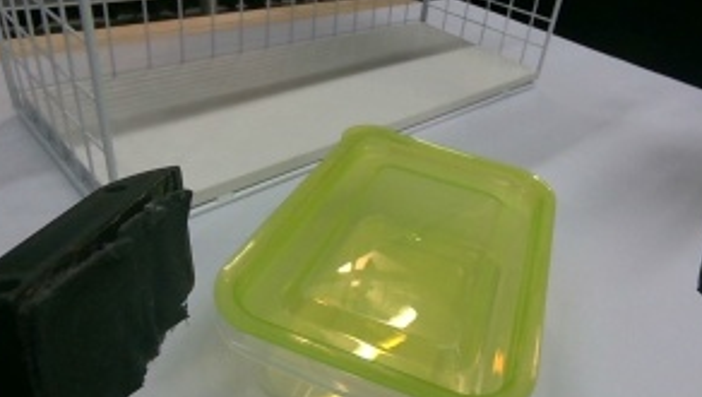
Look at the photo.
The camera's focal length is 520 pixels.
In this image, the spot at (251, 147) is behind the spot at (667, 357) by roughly 3.5 inches.
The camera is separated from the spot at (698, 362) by 9.2 inches.
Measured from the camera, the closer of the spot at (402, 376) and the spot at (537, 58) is the spot at (402, 376).
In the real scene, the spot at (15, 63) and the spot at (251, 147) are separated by 6.2 inches, point to point.
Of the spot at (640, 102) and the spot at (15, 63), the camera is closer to the spot at (15, 63).
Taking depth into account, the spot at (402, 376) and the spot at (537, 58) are 19.5 inches apart.
